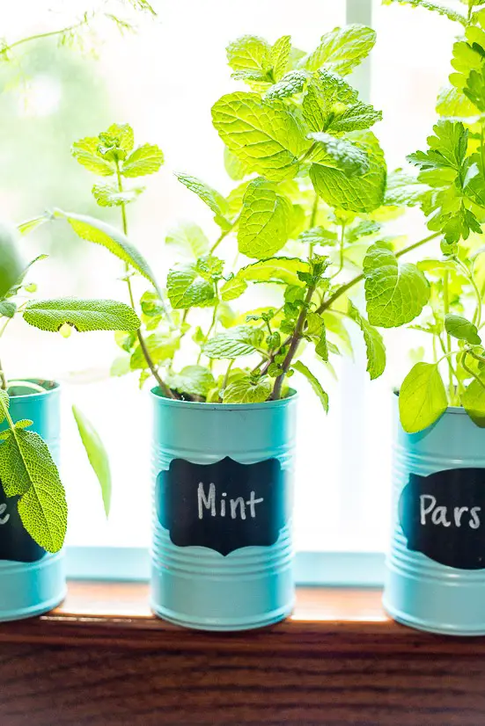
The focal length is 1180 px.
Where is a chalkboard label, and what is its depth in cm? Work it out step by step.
Position in the image: (222, 503)
Endpoints: (157, 503), (285, 504)
Apparent span = √((285 - 157)² + (504 - 503)²) = 128 px
Real span ≈ 6.5 cm
Distance = focal length × real span / apparent span = 1180 × 6.5 / 128 = 59.9 cm
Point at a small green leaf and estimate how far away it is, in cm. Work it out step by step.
Position in the image: (81, 315)
Endpoints: (23, 312), (138, 318)
Apparent span = √((138 - 23)² + (318 - 312)²) = 115 px
Real span ≈ 5.4 cm
Distance = focal length × real span / apparent span = 1180 × 5.4 / 115 = 55.4 cm
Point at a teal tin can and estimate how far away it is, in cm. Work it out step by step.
Position in the image: (223, 513)
Endpoints: (221, 629), (223, 404)
Apparent span = √((223 - 221)² + (629 - 404)²) = 225 px
Real span ≈ 11.4 cm
Distance = focal length × real span / apparent span = 1180 × 11.4 / 225 = 59.8 cm
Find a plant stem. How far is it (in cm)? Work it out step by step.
Position in the image: (132, 300)
Endpoints: (116, 161), (164, 395)
Apparent span = √((164 - 116)² + (395 - 161)²) = 239 px
Real span ≈ 12.1 cm
Distance = focal length × real span / apparent span = 1180 × 12.1 / 239 = 59.7 cm
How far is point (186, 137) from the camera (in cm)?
68.1
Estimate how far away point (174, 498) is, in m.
0.597
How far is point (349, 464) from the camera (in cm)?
68.6
